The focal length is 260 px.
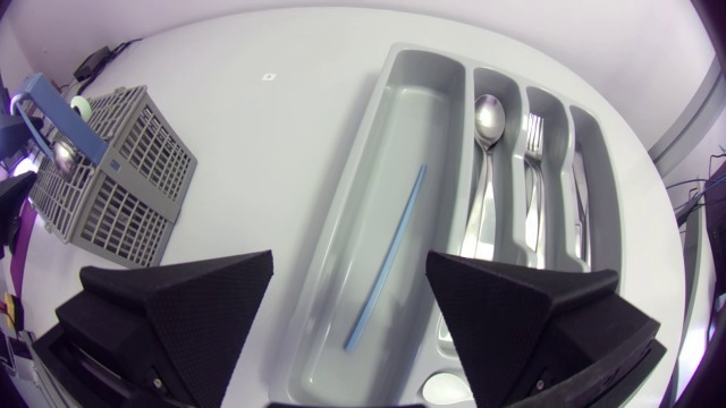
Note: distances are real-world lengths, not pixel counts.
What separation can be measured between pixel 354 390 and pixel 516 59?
0.51 metres

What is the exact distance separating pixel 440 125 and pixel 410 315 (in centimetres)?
19.6

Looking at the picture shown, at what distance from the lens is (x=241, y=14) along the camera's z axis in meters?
0.47

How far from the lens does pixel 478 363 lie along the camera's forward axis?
0.198ft

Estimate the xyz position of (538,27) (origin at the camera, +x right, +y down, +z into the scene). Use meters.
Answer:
(0.385, -0.339, 0.348)

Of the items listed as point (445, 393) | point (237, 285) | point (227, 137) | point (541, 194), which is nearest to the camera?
point (237, 285)

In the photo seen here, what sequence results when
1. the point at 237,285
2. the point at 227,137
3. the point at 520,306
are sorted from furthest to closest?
the point at 227,137 > the point at 237,285 > the point at 520,306

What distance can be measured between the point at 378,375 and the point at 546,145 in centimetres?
29.4

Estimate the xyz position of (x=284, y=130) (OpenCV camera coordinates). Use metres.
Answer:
(-0.075, -0.066, 0.272)

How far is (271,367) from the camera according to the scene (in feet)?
0.53

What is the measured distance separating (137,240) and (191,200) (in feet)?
0.26

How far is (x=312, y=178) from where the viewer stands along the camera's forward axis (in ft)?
0.79

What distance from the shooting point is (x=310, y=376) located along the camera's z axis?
156mm

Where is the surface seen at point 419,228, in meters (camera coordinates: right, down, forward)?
(0.056, 0.032, 0.212)

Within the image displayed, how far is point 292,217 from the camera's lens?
0.22 m

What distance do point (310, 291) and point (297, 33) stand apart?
41.3 centimetres

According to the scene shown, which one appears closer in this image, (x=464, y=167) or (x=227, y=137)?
(x=464, y=167)

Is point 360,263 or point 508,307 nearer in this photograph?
point 508,307

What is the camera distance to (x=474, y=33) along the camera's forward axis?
0.38 meters

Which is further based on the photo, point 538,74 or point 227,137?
point 538,74

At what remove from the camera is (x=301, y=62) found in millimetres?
334

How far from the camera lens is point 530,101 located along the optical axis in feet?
0.77

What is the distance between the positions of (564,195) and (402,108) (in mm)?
203
